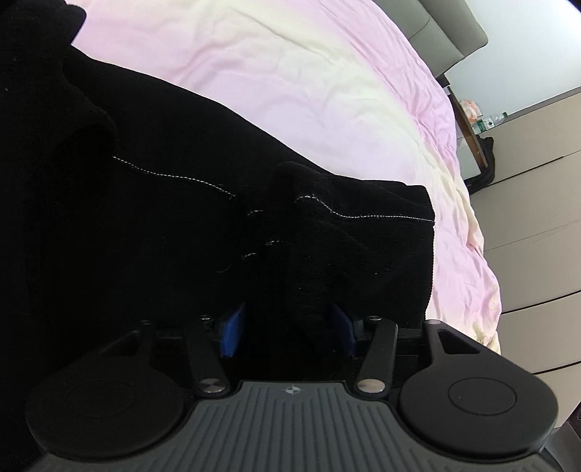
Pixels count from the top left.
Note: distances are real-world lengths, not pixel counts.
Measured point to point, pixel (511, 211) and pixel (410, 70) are 1.281 m apart.
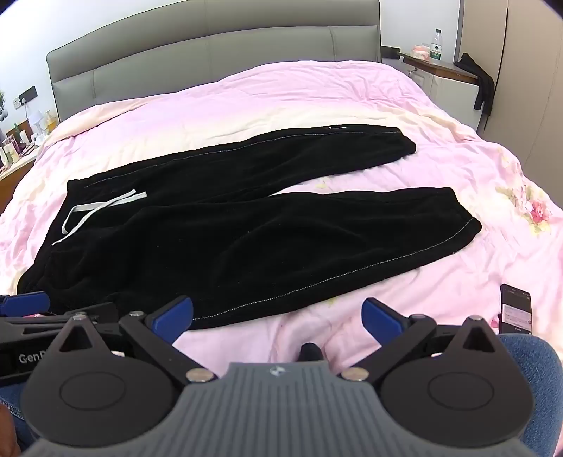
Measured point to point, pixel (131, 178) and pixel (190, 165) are 0.144 m apart.
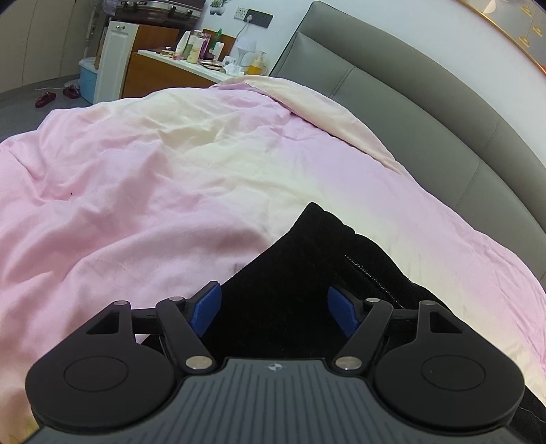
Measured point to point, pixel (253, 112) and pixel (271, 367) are 0.509 m apart.
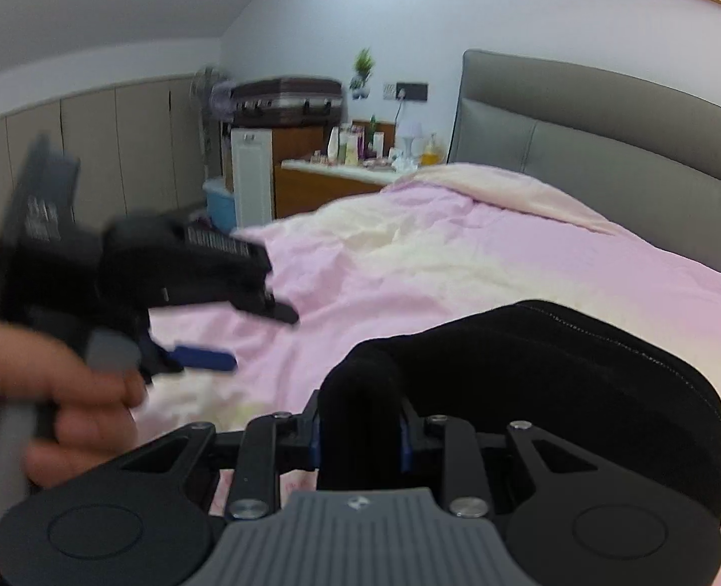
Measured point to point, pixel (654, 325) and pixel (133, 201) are 2.843 m apart.
